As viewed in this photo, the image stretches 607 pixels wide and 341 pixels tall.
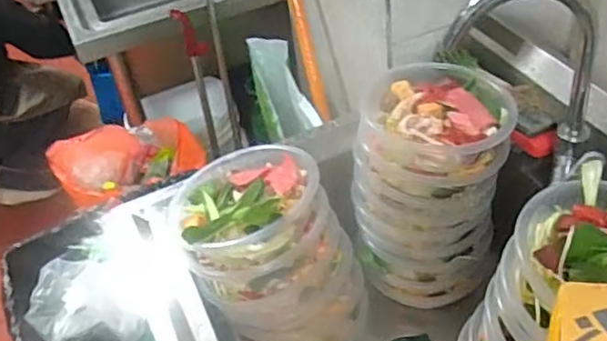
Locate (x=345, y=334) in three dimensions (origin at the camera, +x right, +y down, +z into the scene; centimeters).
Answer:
(6.7, 26.0, 98.3)

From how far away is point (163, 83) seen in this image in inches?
65.76

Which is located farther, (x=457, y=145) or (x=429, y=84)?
(x=429, y=84)

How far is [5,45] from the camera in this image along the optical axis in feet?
6.831

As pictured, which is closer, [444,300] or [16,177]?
[444,300]

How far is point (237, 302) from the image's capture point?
912 millimetres

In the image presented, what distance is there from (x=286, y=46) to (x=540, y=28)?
0.667 metres

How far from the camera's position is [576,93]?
0.792 m

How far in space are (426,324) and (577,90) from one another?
511mm

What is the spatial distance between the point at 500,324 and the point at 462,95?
0.339m

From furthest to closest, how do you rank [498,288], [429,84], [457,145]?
[429,84] > [457,145] > [498,288]

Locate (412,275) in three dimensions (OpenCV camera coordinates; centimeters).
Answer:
(18.2, 17.4, 102.2)

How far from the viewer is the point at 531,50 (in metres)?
0.959

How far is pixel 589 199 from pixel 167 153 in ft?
3.533

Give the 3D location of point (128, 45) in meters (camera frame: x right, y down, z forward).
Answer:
(-0.430, -0.310, 1.569)

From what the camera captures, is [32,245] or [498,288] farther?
[32,245]

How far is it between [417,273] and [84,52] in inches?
38.32

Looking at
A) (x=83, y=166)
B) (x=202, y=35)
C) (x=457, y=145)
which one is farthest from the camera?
(x=202, y=35)

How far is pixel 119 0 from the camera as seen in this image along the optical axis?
6.272ft

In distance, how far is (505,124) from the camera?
865 millimetres

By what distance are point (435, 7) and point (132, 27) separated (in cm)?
80.2

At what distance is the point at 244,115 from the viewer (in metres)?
2.006

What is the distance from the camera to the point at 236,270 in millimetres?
894
